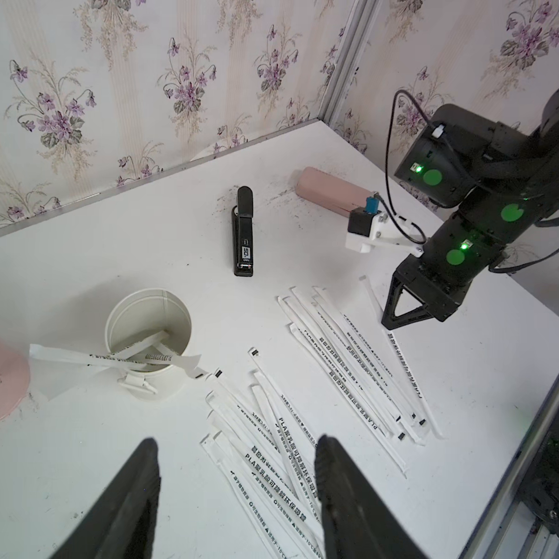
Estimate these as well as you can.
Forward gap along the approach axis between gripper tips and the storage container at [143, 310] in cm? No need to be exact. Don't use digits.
twenty-seven centimetres
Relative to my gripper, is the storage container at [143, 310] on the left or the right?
left
